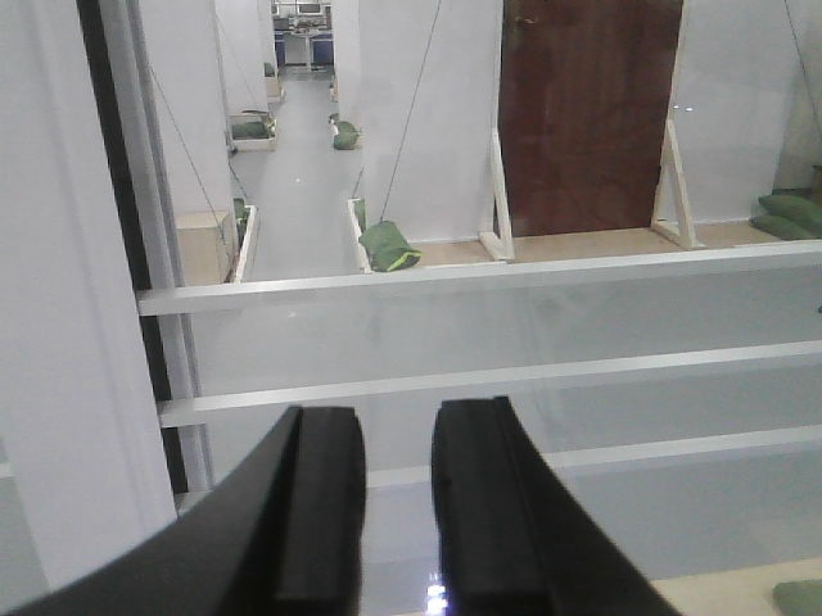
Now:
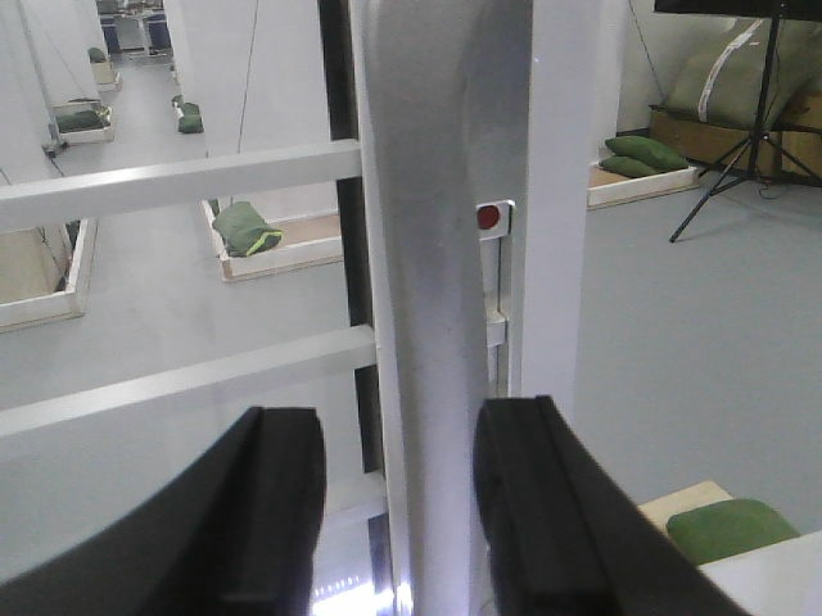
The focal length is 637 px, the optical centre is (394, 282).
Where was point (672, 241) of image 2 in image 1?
[819, 312]
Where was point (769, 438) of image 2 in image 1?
out of view
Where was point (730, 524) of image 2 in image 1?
out of view
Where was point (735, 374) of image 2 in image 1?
out of view
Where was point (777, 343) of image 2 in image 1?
out of view
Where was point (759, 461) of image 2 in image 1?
out of view
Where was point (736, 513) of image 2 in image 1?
out of view
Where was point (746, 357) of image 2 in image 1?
out of view
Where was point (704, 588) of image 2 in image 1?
on the gripper
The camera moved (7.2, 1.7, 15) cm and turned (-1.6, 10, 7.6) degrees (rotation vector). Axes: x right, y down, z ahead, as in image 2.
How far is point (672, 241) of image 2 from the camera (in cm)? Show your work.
Same point in image 1: (819, 312)
Lens distortion: small
With the camera's turn undone = (819, 312) rotated by (1.6, -10, -7.6) degrees = (673, 248)
Parallax in y = 248 - 241 = 7 px, too small to triangulate
Depth ≈ 265.6 cm
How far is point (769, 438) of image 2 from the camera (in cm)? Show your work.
Same point in image 1: out of view, so can't triangulate
Depth ≈ 157.7 cm
